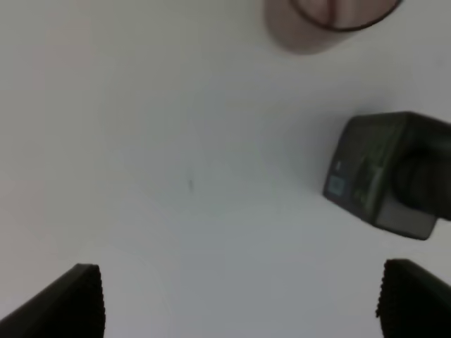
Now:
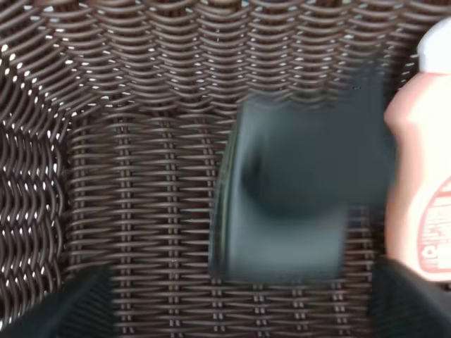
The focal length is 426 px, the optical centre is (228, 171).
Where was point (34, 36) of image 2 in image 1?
out of view
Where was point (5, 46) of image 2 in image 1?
out of view
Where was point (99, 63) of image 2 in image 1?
out of view
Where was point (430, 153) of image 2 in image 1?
out of view
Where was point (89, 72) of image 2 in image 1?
out of view
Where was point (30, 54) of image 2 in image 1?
out of view
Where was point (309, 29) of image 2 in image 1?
out of view
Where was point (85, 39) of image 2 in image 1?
out of view
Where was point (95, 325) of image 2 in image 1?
on the gripper
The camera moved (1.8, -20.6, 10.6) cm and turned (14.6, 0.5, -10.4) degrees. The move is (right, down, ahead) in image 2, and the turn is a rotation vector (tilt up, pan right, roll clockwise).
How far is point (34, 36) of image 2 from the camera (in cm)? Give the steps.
In image 1: out of view, so can't triangulate
Depth by eye: about 17.6 cm
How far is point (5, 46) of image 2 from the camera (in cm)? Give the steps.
In image 1: out of view, so can't triangulate
Depth by eye: about 17.3 cm
